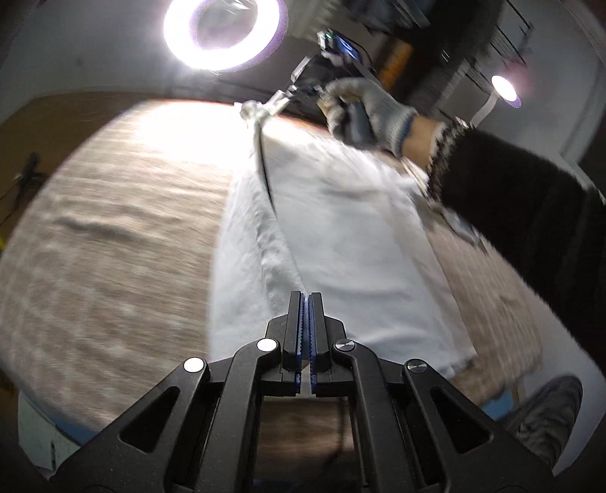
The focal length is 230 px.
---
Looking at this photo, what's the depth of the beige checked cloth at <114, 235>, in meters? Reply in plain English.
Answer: The beige checked cloth at <114, 235> sits about 0.184 m away.
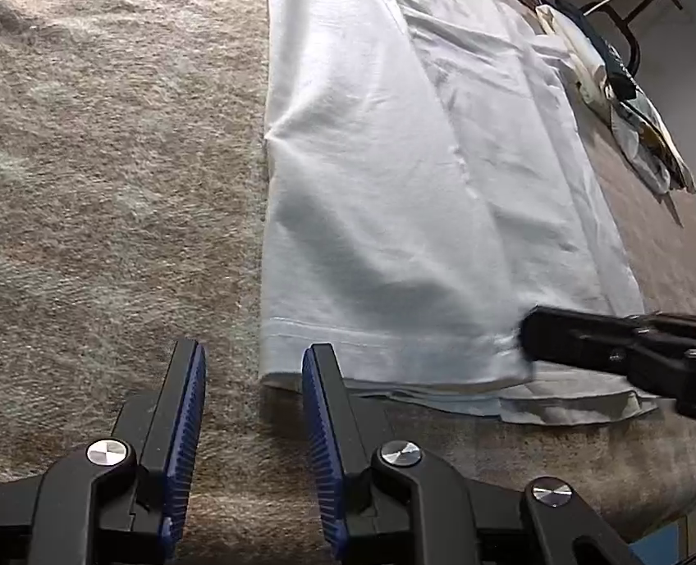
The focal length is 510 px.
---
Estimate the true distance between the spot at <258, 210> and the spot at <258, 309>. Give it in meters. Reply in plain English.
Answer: Roughly 0.041 m in a straight line.
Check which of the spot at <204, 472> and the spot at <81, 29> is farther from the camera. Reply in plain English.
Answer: The more distant is the spot at <81, 29>.
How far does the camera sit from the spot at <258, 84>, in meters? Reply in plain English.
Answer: Looks like 0.221 m.
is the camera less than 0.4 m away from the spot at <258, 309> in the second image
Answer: yes
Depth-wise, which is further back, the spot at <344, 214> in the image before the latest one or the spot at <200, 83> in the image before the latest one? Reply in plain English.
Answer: The spot at <200, 83> in the image before the latest one.
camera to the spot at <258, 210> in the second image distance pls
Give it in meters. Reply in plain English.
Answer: That's 0.189 m.
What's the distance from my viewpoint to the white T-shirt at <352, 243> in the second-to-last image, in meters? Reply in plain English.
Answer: About 0.293 m from the camera.
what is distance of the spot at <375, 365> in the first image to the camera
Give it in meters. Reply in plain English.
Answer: About 0.066 m from the camera.
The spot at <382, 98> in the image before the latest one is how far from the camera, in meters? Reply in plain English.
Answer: Around 0.235 m.
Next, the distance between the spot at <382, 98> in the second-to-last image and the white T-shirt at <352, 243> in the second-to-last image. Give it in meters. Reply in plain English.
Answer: Roughly 0.188 m in a straight line.
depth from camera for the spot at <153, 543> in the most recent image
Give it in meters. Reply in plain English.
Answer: It's 0.065 m away.
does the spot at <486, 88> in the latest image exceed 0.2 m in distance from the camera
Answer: yes
